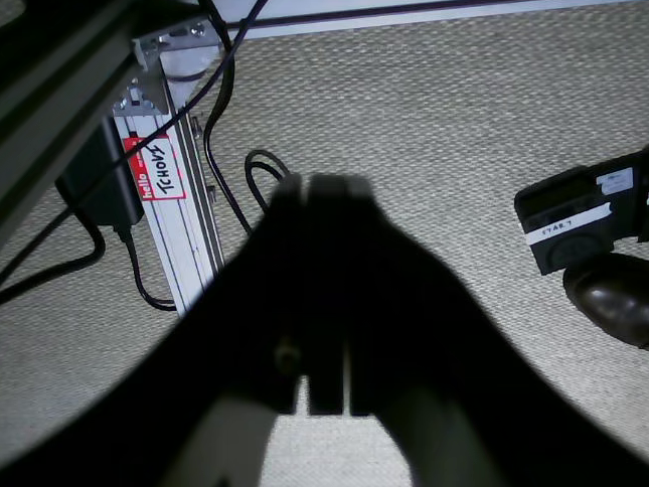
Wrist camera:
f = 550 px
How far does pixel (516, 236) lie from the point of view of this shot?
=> 28.1 in.
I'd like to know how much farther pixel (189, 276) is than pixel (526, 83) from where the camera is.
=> 4.6 in.
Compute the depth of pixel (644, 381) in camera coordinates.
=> 34.8 in.
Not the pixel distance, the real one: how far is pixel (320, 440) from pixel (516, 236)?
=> 20.2 in.
